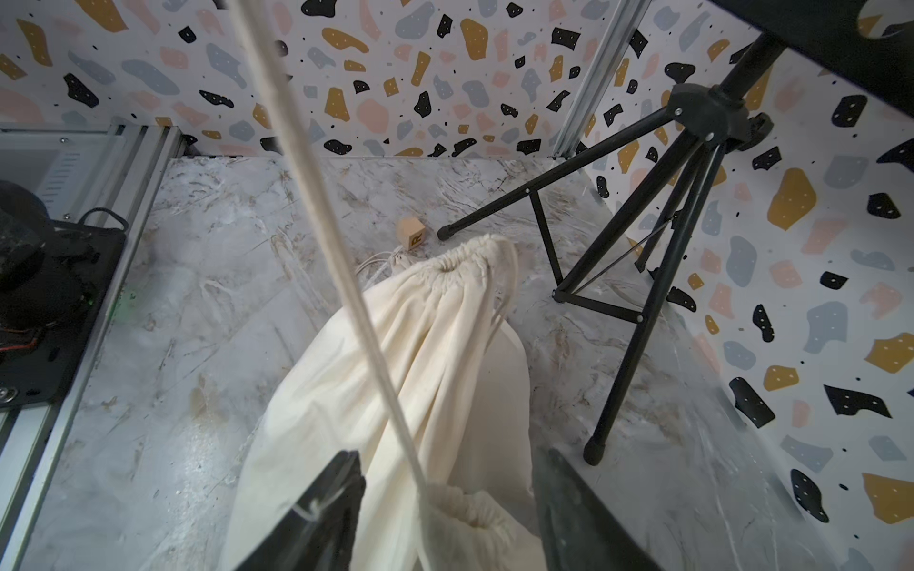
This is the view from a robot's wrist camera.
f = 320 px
Hey, is the wooden cube within 30 cm of your fingertips right now? -> no
